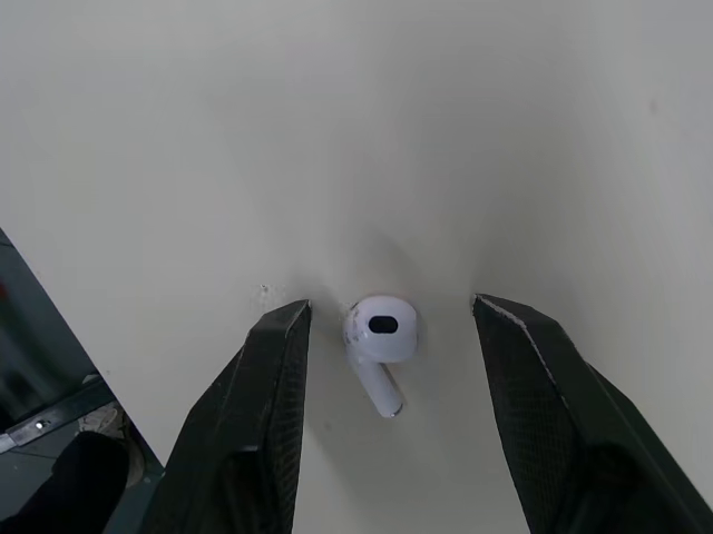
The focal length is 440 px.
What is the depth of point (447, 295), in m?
0.10
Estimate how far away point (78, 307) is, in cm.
10.8
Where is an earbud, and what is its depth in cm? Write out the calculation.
Pixel: (379, 340)
Edges: (349, 356), (411, 356)
Span in the image = 411 − 349 = 62 px
Real span ≈ 1.5 cm
Depth = focal length × real span ÷ span in the image = 440 × 1.5 ÷ 62 = 10.6 cm
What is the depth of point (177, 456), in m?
0.06
